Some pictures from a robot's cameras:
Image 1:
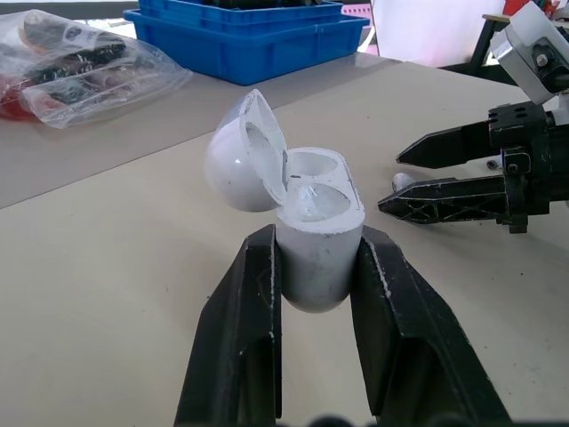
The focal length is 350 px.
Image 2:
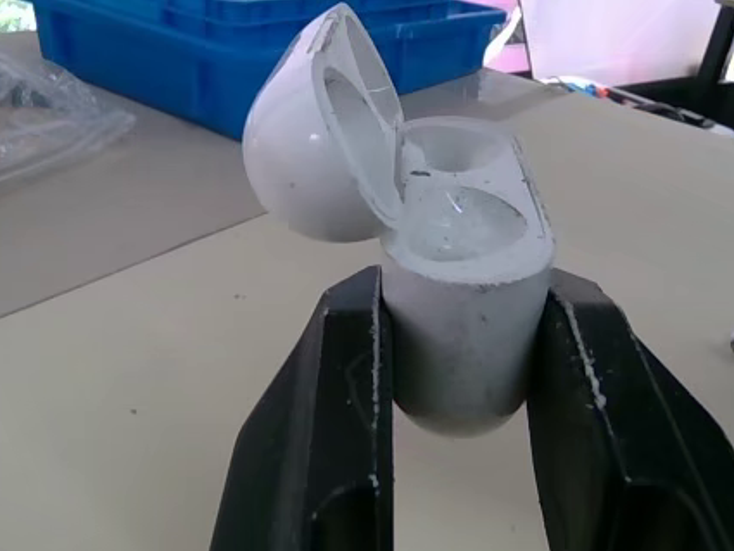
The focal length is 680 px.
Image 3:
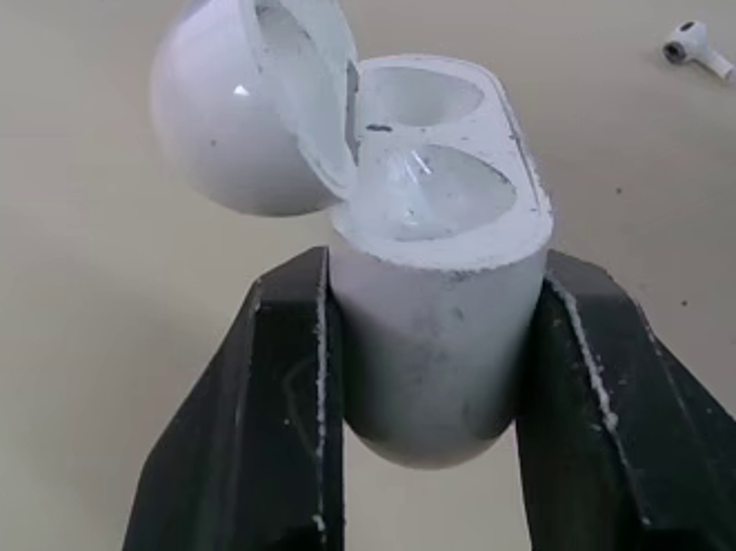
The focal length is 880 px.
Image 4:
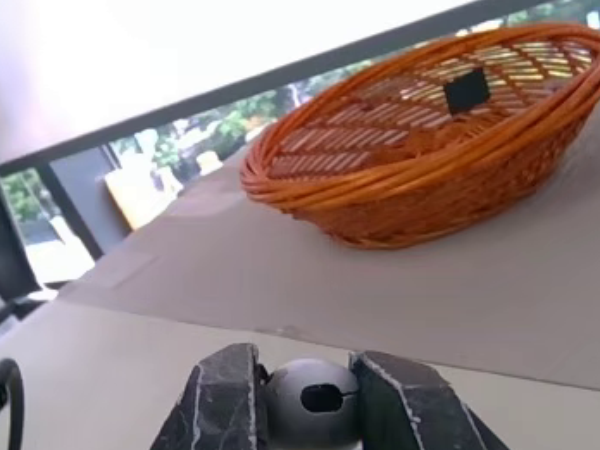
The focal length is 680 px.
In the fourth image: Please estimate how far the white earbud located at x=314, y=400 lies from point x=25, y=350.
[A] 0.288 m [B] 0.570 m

B

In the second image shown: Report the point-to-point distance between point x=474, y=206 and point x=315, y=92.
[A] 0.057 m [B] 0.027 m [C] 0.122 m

B

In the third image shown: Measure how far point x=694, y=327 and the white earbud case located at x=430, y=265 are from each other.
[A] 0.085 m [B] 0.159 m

B

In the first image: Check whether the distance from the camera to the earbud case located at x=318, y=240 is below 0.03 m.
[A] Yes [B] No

B

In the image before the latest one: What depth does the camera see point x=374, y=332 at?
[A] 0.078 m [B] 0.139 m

A

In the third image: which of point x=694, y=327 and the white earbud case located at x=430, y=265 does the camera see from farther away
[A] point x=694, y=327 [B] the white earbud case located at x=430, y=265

A

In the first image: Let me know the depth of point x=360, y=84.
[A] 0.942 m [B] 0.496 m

B

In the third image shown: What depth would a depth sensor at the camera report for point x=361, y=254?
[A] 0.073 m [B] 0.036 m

A

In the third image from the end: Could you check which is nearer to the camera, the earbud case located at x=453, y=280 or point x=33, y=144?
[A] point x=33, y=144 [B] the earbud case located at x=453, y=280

B

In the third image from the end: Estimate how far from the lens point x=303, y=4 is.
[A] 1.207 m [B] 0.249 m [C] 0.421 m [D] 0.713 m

C

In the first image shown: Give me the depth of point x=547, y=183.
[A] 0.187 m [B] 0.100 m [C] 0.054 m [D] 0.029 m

A

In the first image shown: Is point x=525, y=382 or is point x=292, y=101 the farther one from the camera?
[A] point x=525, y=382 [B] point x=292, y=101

B

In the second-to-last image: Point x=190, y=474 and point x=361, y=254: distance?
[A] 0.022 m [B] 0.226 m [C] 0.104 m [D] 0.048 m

A

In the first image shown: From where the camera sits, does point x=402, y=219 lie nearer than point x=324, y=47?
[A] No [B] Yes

B

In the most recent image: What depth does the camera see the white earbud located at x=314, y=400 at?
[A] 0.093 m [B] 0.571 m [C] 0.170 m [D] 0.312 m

A

